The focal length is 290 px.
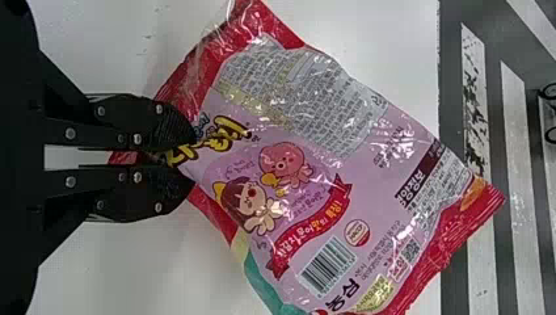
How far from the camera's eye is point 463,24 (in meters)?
2.332

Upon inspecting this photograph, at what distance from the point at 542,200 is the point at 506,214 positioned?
0.872 m

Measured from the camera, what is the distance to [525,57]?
3.092 metres

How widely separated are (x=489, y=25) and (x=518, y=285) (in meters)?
2.283

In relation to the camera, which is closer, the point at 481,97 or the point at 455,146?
the point at 455,146

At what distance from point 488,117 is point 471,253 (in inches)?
45.94

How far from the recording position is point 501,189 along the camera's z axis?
2.290m

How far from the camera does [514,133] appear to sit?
261.9cm

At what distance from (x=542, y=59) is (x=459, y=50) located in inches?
85.61

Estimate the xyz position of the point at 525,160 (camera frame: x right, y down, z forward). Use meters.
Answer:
(2.285, 0.042, 2.658)

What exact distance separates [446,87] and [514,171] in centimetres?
117.7

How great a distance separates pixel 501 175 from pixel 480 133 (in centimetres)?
43.5

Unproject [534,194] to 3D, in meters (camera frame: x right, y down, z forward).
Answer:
(2.373, 0.364, 2.660)

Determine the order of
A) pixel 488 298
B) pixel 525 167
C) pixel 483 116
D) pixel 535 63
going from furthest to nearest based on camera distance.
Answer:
1. pixel 535 63
2. pixel 525 167
3. pixel 483 116
4. pixel 488 298

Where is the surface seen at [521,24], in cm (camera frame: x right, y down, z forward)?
(268.3, -148.5, 317.9)

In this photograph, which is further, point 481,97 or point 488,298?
point 481,97

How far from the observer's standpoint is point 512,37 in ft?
9.670

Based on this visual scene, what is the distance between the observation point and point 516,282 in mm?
2193

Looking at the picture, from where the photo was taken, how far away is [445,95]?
1990 millimetres

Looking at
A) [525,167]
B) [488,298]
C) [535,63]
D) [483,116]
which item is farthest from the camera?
[535,63]

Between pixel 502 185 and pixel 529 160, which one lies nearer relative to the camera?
pixel 502 185

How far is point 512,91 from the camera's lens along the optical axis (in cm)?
272.6

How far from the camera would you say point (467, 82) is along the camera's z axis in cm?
222.0
